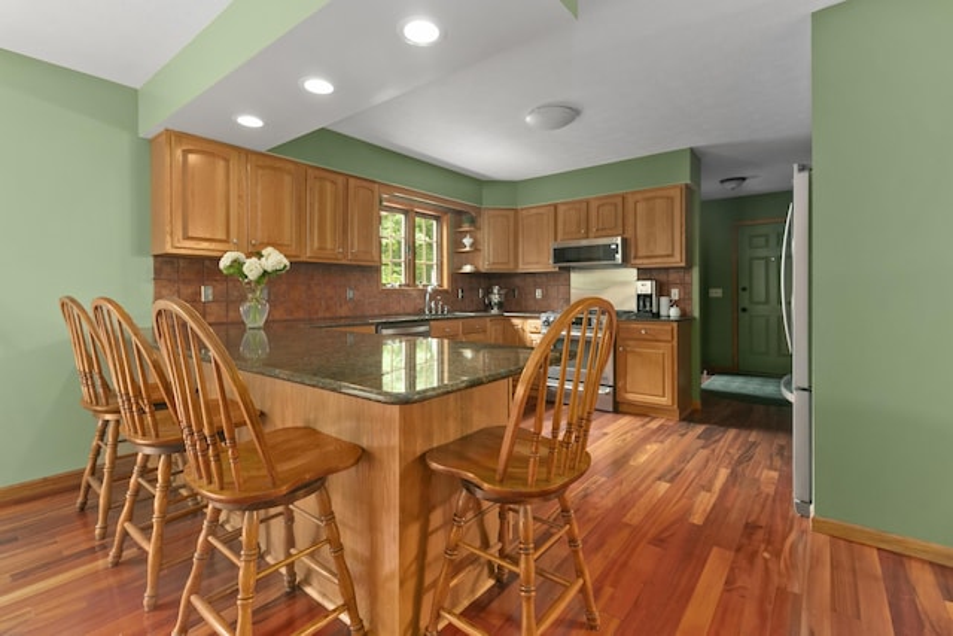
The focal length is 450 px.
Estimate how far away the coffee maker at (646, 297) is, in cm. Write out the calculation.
Endpoints: (646, 279), (647, 314)
True span ~ 35.8 cm
Apparent span = sqrt((647 - 646)**2 + (314 - 279)**2) = 35 px
Depth = focal length * true span / apparent span = 450 * 35.8 / 35 = 460.3 cm
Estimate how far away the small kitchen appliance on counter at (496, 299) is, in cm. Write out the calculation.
Endpoints: (497, 284), (494, 314)
True span ~ 37.0 cm
Apparent span = sqrt((497 - 494)**2 + (314 - 284)**2) = 30 px
Depth = focal length * true span / apparent span = 450 * 37.0 / 30 = 555.0 cm
